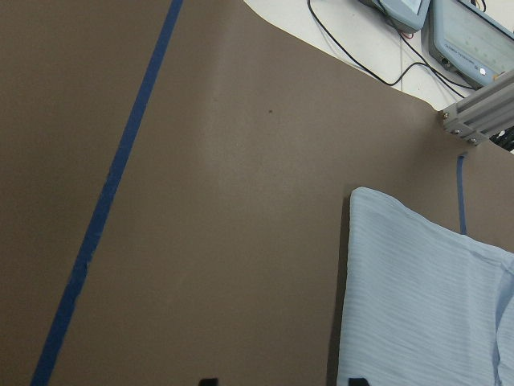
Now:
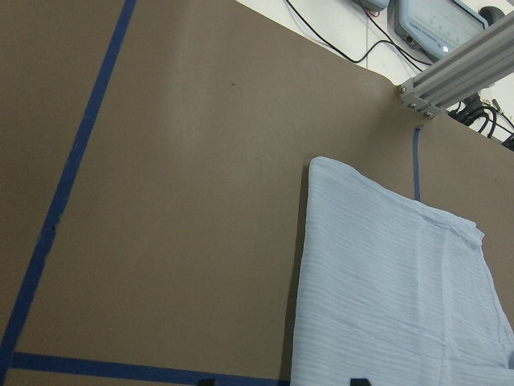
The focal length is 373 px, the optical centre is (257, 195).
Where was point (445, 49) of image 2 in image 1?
[482, 71]
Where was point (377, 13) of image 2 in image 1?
[410, 34]
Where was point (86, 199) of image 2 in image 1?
[119, 235]
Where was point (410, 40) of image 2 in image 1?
[446, 62]
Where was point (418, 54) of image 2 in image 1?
[453, 76]
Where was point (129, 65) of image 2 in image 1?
[166, 92]
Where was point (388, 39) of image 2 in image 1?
[422, 61]
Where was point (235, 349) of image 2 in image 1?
out of view
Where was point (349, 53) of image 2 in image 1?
[383, 76]
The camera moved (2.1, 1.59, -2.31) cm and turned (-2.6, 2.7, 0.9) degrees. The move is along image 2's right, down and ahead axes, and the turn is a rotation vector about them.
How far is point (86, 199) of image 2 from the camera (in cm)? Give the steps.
Match in image 1: (119, 235)
Lens distortion: small
Corrected for the turn = (119, 235) rotated by (2.6, -2.7, -0.9) degrees = (100, 221)
Shift in y = 221 − 199 = 22 px
Pixels from centre = 221 − 195 = 26 px
Depth = (focal length × move down − pixels from centre × move ahead) / shift = (373 × 1.59 − 26 × (-2.31)) / 22 = (593.07 − (-60.06)) / 22 = 653.13 / 22 = 29.7 cm
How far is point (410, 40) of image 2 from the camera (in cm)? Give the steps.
Match in image 1: (446, 62)
Lens distortion: small
Corrected for the turn = (446, 62) rotated by (2.6, -2.7, -0.9) degrees = (425, 43)
Shift in x = 425 − 410 = 15 px
Pixels from centre = 425 − 257 = 168 px
Depth = (focal length × move right − pixels from centre × move ahead) / shift = (373 × 2.1 − 168 × (-2.31)) / 15 = (783.3 − (-388.08)) / 15 = 1171.38 / 15 = 78.1 cm
